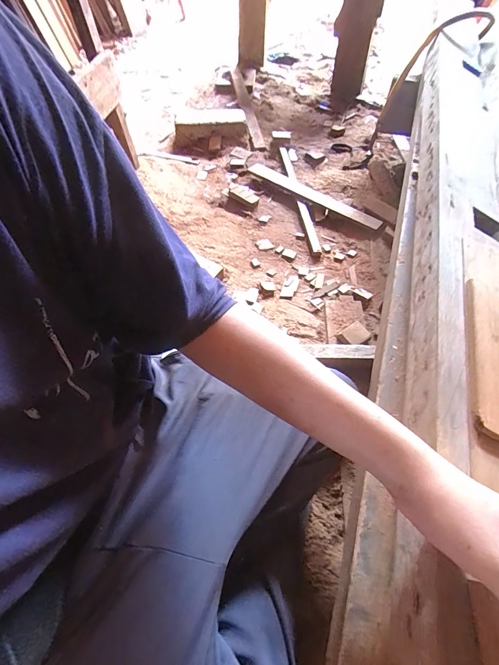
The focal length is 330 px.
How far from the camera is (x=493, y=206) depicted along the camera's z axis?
0.554 meters

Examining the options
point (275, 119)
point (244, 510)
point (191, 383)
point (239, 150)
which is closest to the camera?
point (244, 510)

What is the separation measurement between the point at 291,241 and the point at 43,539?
905mm

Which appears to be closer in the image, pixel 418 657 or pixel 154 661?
pixel 418 657

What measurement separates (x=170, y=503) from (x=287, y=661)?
0.246 metres

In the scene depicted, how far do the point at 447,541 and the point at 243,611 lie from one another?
328 mm

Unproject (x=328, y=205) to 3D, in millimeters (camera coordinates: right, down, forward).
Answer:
(247, -398, 1046)

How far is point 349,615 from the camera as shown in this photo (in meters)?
0.301

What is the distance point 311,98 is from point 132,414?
169.9 cm

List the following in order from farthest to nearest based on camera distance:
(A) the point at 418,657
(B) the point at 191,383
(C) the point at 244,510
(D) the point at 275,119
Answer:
(D) the point at 275,119 → (B) the point at 191,383 → (C) the point at 244,510 → (A) the point at 418,657

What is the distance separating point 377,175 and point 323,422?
1.077 meters

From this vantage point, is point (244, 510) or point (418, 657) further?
point (244, 510)

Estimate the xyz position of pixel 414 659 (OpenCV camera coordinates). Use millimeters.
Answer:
(127, 252, 257)

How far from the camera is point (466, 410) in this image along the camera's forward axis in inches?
13.79

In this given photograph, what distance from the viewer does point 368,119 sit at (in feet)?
4.475

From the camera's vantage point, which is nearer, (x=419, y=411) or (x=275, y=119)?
(x=419, y=411)

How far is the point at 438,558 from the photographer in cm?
28.8

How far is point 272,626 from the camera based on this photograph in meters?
0.420

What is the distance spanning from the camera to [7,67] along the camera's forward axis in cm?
18.5

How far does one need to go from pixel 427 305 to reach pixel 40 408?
1.487 feet

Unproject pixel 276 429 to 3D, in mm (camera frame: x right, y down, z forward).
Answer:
(36, 126, 433)

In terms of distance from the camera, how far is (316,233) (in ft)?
3.340

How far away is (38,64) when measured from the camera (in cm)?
20.5
